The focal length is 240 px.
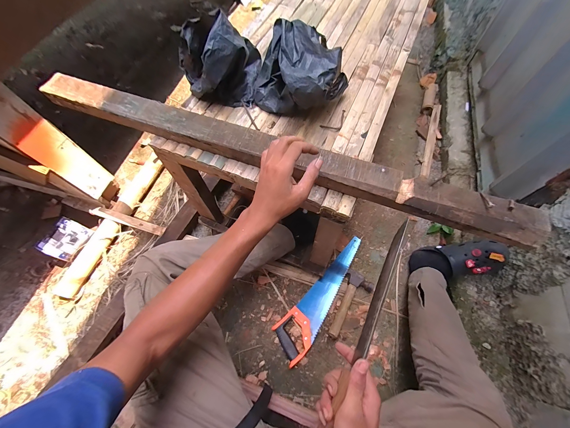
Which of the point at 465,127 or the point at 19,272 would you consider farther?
the point at 465,127

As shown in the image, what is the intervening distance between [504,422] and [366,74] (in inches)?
29.94

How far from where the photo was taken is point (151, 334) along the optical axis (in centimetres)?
31.3

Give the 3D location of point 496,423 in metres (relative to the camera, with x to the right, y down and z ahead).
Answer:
(0.355, 0.350, 0.400)

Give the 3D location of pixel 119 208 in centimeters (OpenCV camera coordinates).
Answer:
(-62.4, -2.0, 90.2)

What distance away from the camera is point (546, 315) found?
1.831ft

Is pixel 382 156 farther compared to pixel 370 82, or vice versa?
pixel 382 156

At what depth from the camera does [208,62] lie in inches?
18.88

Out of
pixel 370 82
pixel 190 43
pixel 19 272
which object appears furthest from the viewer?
pixel 19 272

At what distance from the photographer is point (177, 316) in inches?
13.00

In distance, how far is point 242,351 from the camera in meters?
0.731

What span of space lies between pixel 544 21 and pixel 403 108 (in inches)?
19.44

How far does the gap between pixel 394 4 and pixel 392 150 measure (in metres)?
0.503

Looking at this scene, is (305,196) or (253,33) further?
(253,33)

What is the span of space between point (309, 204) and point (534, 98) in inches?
31.92

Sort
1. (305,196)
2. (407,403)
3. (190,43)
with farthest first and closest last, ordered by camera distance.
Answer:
(190,43), (407,403), (305,196)

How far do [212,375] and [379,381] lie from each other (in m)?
0.511

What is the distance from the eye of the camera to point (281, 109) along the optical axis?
1.759ft

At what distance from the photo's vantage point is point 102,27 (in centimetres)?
167.8

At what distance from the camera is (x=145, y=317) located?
1.068 feet

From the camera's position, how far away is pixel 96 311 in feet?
2.606

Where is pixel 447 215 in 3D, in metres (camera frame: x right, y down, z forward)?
(0.272, 0.003, 0.402)

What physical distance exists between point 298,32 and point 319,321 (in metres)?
0.737
